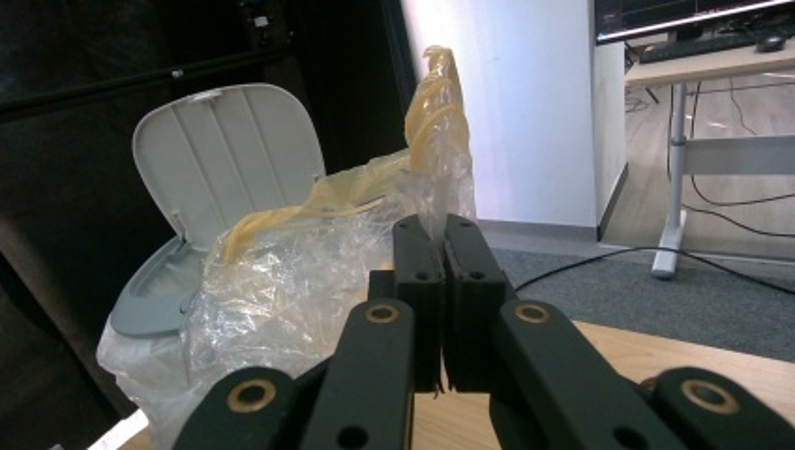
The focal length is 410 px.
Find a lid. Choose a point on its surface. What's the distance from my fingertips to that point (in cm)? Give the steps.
Where the fingertips would meet: at (429, 248), depth ~ 11.2 cm
Lid: at (227, 154), depth ~ 37.9 cm
Forward = object depth - fingertip depth = 37.9 - 11.2 = 26.7 cm
Right of the fingertips ~ -16.6 cm
Down from the fingertips ~ -7.2 cm
Total distance = sqrt(forward**2 + right**2 + down**2) = sqrt(26.7**2 + (-16.6)**2 + (-7.2)**2) = 32.3 cm
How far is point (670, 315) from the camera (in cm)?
126.7
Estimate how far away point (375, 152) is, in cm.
159.5
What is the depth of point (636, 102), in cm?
318.9
